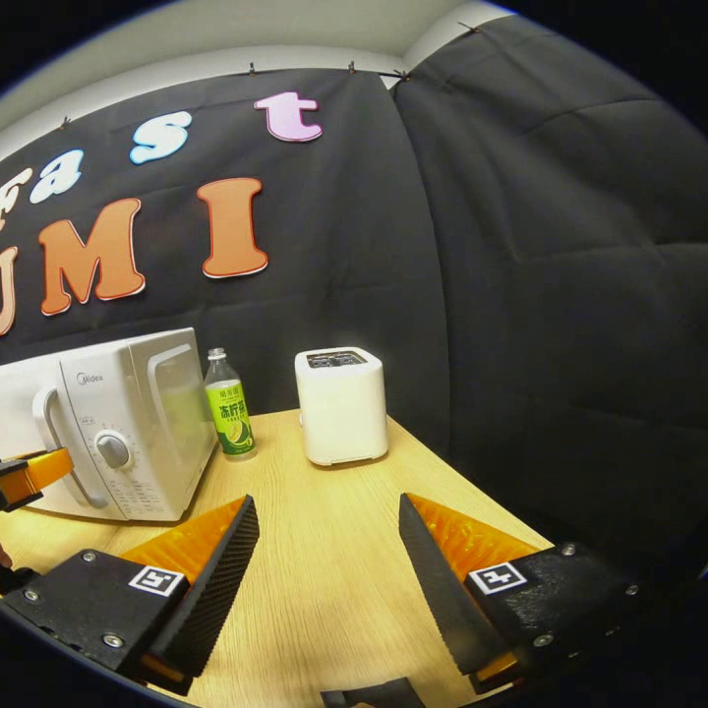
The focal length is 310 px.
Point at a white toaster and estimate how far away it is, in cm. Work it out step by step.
Position in the image: (340, 405)
Opposite edges: (300, 410), (384, 401)
Size in the image = sqrt((384 - 300)^2 + (410 - 401)^2) = 84 px
Physical size: about 12.0 cm
Depth = focal length * physical size / size in the image = 310 * 12.0 / 84 = 44.3 cm
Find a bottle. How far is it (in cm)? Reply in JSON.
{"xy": [227, 418], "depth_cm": 50.2}
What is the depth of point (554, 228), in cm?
45.3
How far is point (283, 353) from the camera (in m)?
0.777
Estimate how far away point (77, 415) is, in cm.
26.3
